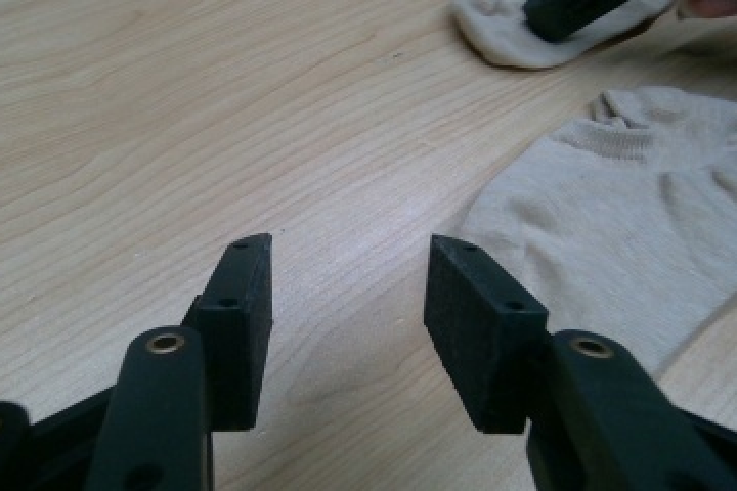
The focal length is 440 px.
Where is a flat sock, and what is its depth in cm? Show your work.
Pixel: (621, 254)
Edges: (559, 131), (728, 300)
Span in pixels = √((728 − 559)² + (300 − 131)²) = 239 px
True span ≈ 8.8 cm
Distance = focal length × true span / span in pixels = 440 × 8.8 / 239 = 16.2 cm
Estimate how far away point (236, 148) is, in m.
0.189
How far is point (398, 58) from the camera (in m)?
0.225
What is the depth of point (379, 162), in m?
0.185
